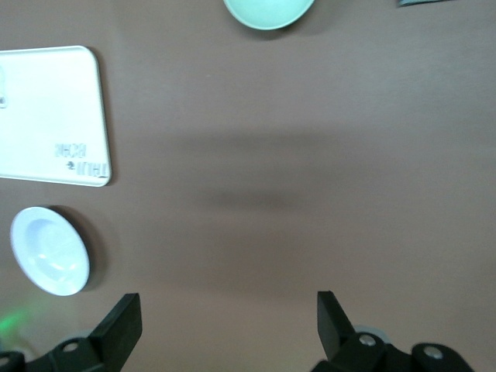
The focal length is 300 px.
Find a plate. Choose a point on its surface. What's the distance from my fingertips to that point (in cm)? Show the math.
Where the fingertips would meet: at (230, 296), depth ≈ 16.4 cm
Plate: at (49, 248), depth ≈ 71.1 cm
Forward = object depth - fingertip depth = 71.1 - 16.4 = 54.7 cm
Right of the fingertips ≈ -47.0 cm
Down from the fingertips ≈ 8.7 cm
Distance = sqrt(forward^2 + right^2 + down^2) = sqrt(54.7^2 + (-47.0)^2 + 8.7^2) = 72.6 cm
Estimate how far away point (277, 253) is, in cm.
53.7
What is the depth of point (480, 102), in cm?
38.9
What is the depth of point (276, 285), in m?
0.555
